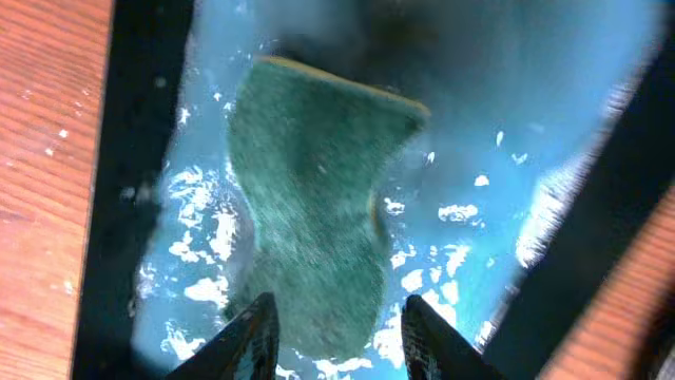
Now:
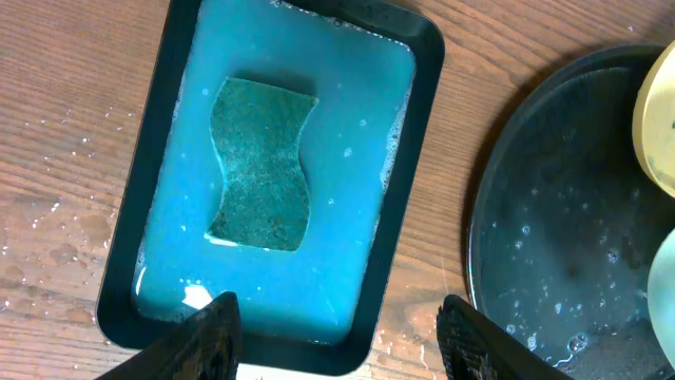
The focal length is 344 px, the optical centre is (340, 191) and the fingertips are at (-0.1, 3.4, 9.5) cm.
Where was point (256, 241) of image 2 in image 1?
[295, 340]
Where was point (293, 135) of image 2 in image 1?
[371, 177]
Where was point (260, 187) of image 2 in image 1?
[304, 267]
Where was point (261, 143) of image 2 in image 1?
[308, 195]
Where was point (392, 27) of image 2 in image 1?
out of view
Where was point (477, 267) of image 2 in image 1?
out of view
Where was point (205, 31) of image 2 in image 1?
out of view
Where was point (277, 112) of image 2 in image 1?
[345, 138]
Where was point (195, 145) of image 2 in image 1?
[206, 169]
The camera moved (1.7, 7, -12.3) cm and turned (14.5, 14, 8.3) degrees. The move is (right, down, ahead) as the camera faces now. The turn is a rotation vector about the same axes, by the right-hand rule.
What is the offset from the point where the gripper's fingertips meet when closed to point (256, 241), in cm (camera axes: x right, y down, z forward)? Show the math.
Match in image 1: (295, 340)
Lens distortion: small
With the camera's turn undone = (295, 340) rotated by (-14.5, -14, -8.3) degrees = (224, 487)
Parallax in y = 487 - 241 = 246 px
Pixels from centre = 487 - 191 = 296 px
Depth = (focal length * move down - pixels from centre * move ahead) / parallax = (344 * 7 - 296 * (-12.3)) / 246 = (2408 - (-3640.8)) / 246 = 6048.8 / 246 = 24.6 cm
Right of the camera = (x - centre x) * depth / focal length = (256 - 340) * 24.6 / 344 = -6.0 cm
Down from the camera = (y - centre y) * depth / focal length = (241 - 191) * 24.6 / 344 = 3.6 cm
Offset = (right, down, depth) - fingertips = (-6.0, 3.6, 24.6) - (-0.1, 3.4, 9.5) = (-5.9, 0.2, 15.1) cm
Would closing now pinch that exact spot? no
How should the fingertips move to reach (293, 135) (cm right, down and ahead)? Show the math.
Match in image 1: (371, 177)
Lens distortion: small
With the camera's turn undone = (371, 177) rotated by (-14.5, -14, -8.3) degrees = (290, 267)
Parallax in y = 267 - 135 = 132 px
Pixels from centre = 267 - 191 = 76 px
Depth = (focal length * move down - pixels from centre * move ahead) / parallax = (344 * 7 - 76 * (-12.3)) / 132 = (2408 - (-934.8)) / 132 = 3342.8 / 132 = 25.3 cm
Right of the camera = (x - centre x) * depth / focal length = (293 - 340) * 25.3 / 344 = -3.5 cm
Down from the camera = (y - centre y) * depth / focal length = (135 - 191) * 25.3 / 344 = -4.1 cm
Offset = (right, down, depth) - fingertips = (-3.5, -4.1, 25.3) - (-0.1, 3.4, 9.5) = (-3.4, -7.5, 15.8) cm
Would closing now pinch that exact spot? no
